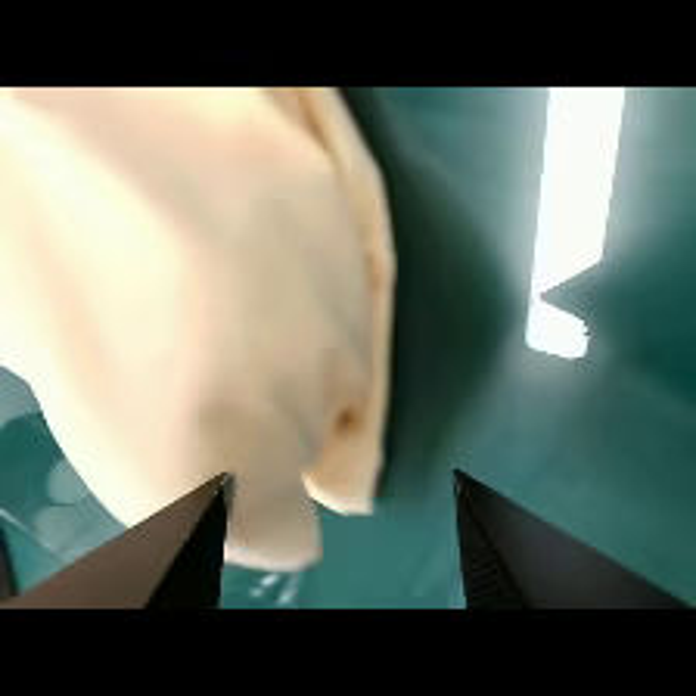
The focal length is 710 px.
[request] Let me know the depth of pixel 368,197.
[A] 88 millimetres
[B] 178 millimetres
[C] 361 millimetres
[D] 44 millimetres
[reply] [B]
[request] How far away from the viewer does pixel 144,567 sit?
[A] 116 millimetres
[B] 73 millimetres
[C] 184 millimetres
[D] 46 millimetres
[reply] [A]
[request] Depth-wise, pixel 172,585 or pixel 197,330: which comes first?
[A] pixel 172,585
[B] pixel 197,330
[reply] [A]
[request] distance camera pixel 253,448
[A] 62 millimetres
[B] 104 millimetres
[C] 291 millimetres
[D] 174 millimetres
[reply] [D]
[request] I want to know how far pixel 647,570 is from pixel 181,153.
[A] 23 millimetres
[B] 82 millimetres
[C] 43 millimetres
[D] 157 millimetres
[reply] [D]
